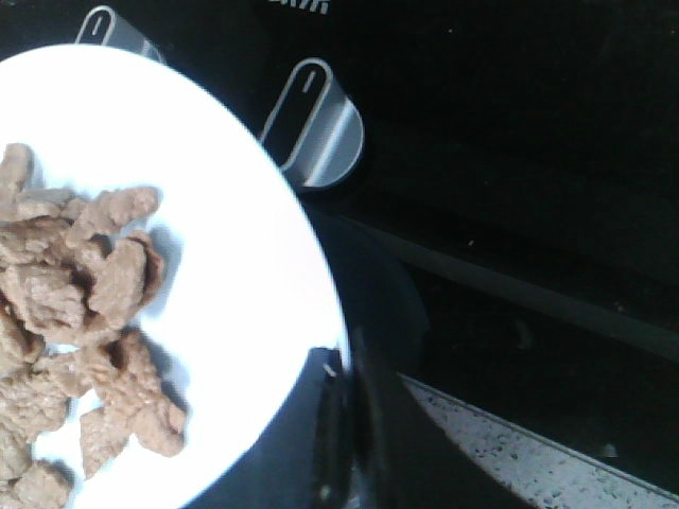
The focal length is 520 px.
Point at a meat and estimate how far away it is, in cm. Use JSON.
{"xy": [111, 211], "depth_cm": 14.8}
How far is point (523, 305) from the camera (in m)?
0.19
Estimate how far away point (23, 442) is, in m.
0.16
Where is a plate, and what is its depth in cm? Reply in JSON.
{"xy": [109, 119], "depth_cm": 14.3}
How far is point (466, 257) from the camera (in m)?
0.20
